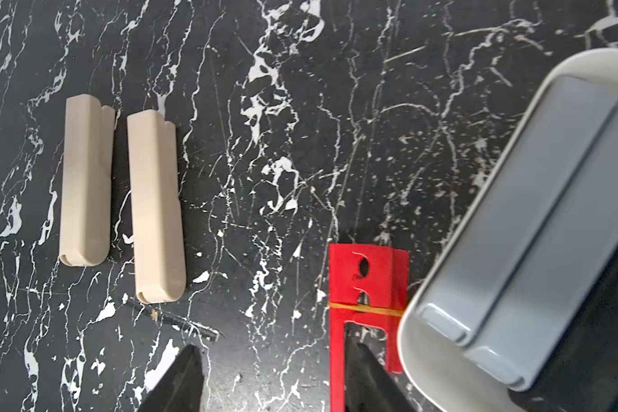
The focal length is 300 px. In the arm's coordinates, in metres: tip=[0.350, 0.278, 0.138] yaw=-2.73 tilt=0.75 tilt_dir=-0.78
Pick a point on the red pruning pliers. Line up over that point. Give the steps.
Red pruning pliers: pixel (365, 286)
Where the gripper would land: (332, 307)
Offset right in the picture ≈ 0.021 m
Offset up in the picture ≈ 0.013 m
Picture right, in the arm's axes = (cos(yaw), sin(yaw)) = (cos(-2.73), sin(-2.73)) = (-0.916, -0.400)
Picture up, in the arm's axes = (-sin(yaw), cos(yaw)) = (0.400, -0.916)
Move = offset right × picture right + offset up × picture up = 0.021 × (-0.916, -0.400) + 0.013 × (0.400, -0.916) = (-0.014, -0.020) m
Target = tip + move = (0.350, 0.278) + (-0.014, -0.020) = (0.336, 0.258) m
Length of the move = √((-0.014)² + (-0.020)²) = 0.024 m
Lined up already (within 0.02 m)? 0.024 ≥ 0.02, so no
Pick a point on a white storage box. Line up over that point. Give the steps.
White storage box: pixel (432, 357)
Where the gripper would land: (332, 307)
Offset right in the picture ≈ 0.055 m
Offset up in the picture ≈ -0.020 m
Picture right, in the arm's axes = (cos(yaw), sin(yaw)) = (cos(-2.73), sin(-2.73)) = (-0.916, -0.400)
Picture up, in the arm's axes = (-sin(yaw), cos(yaw)) = (0.400, -0.916)
Move = offset right × picture right + offset up × picture up = 0.055 × (-0.916, -0.400) + (-0.020) × (0.400, -0.916) = (-0.058, -0.004) m
Target = tip + move = (0.350, 0.278) + (-0.058, -0.004) = (0.292, 0.274) m
Length of the move = √((-0.058)² + (-0.004)²) = 0.058 m
Lined up already (within 0.02 m)? 0.058 ≥ 0.02, so no
